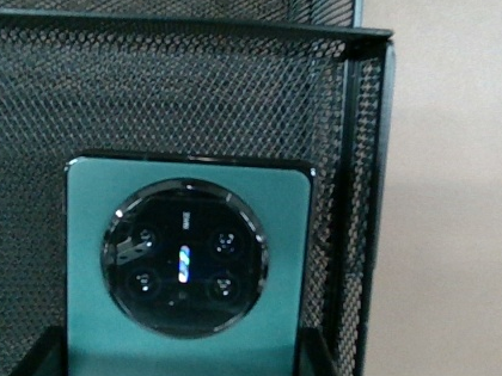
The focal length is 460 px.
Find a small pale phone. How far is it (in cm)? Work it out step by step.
Pixel: (188, 247)
Opposite edges: (67, 307), (297, 315)
Size in the image = √((297 - 67)² + (315 - 307)²) = 230 px
Actual size ≈ 6.6 cm
Distance from the camera = focal length · actual size / size in the image = 460 · 6.6 / 230 = 13.2 cm
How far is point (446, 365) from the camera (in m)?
0.341
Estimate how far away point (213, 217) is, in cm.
12.3
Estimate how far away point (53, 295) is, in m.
0.306
